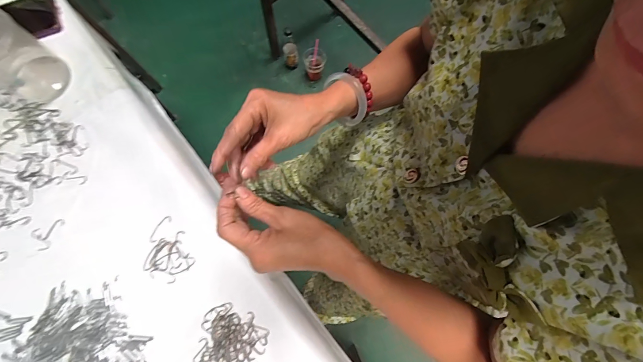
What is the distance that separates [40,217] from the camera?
44.2 cm

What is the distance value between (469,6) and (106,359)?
0.570 metres

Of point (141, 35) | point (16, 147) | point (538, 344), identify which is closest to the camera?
point (538, 344)

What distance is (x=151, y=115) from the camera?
0.502m

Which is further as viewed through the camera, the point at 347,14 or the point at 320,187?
the point at 347,14

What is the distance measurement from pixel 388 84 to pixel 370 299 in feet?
0.813

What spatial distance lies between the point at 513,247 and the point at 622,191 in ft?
0.268

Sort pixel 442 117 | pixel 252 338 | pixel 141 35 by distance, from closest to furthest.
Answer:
pixel 442 117
pixel 252 338
pixel 141 35

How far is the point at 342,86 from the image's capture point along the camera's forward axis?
1.134 feet

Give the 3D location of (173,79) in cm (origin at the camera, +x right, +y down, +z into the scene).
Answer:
(-62.3, -42.7, 129.4)

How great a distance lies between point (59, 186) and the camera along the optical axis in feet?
1.488

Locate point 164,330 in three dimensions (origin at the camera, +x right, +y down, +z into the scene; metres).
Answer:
(-0.213, 0.202, 0.415)

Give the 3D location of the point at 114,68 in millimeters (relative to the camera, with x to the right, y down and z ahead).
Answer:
(-343, -187, 510)

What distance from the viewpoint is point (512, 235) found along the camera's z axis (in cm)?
23.3

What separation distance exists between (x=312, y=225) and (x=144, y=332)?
1.022 feet

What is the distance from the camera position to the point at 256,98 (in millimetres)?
298

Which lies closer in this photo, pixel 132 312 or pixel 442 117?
pixel 442 117

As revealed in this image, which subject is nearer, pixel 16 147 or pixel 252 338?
pixel 252 338

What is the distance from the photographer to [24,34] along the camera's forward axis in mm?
439

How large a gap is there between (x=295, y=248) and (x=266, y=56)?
139.7 centimetres

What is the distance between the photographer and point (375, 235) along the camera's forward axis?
431 mm

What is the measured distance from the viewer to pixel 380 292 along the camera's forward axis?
29.6 cm

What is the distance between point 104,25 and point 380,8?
134.3cm
